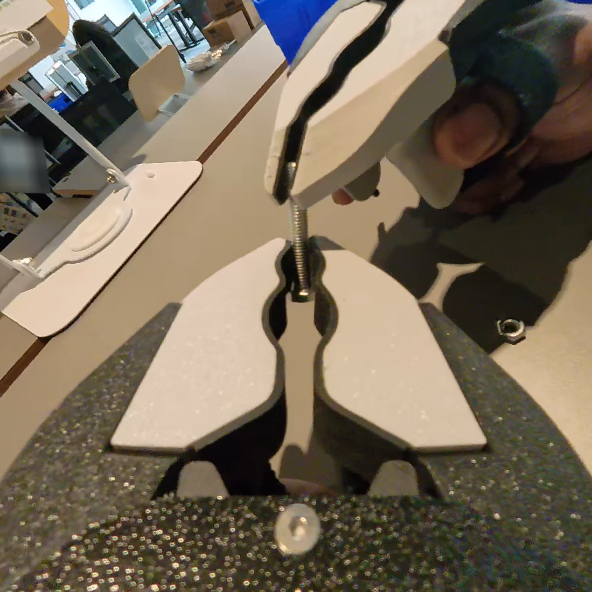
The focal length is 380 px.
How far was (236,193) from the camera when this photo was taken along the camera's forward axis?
13.14 inches

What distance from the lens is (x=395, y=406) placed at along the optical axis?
0.072 m

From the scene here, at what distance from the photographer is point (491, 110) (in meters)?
0.115

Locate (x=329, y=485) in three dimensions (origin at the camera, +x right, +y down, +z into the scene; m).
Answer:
(0.014, 0.076, 0.159)

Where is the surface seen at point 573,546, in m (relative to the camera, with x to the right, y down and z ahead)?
(0.039, 0.035, 0.054)

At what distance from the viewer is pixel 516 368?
0.153m

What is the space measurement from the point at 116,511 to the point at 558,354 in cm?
16.0

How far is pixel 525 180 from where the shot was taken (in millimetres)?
206

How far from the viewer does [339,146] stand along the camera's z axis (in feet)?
0.330

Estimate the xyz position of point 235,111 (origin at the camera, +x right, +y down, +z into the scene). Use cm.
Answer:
(-7.6, -23.3, 45.7)

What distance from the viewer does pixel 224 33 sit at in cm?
228.6

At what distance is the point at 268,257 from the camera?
4.53 inches

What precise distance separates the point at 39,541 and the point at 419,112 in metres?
0.119

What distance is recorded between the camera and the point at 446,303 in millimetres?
183

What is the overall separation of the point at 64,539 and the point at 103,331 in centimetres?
26.3
